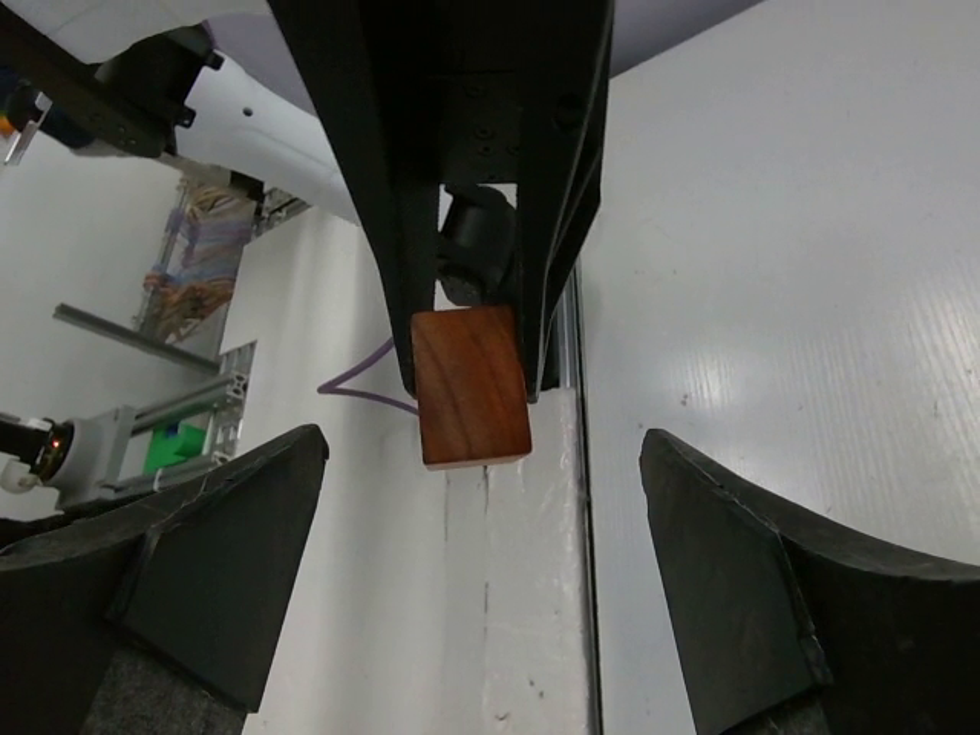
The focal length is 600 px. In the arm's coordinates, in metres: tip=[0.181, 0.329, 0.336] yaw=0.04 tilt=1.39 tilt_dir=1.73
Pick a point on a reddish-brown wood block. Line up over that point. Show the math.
Reddish-brown wood block: at (470, 389)
Spot straight below the gripper: (509, 453)
Offset right in the image: about -0.007 m
Offset up in the image: about 0.017 m
Image right, in the arm's axes = (cos(yaw), sin(yaw)) = (cos(0.04), sin(0.04)) = (0.999, 0.040)
Image up, in the arm's axes = (-sin(yaw), cos(yaw)) = (-0.040, 0.999)
Move = offset right * image right + offset up * image up = -0.007 * (0.999, 0.040) + 0.017 * (-0.040, 0.999) = (-0.008, 0.017) m
New position = tip + move = (0.181, 0.329) + (-0.008, 0.017) = (0.173, 0.346) m
Distance to move = sqrt((-0.008)^2 + 0.017^2) = 0.019 m
Lined up to begin with (within 0.02 m)? 0.019 < 0.02, so yes
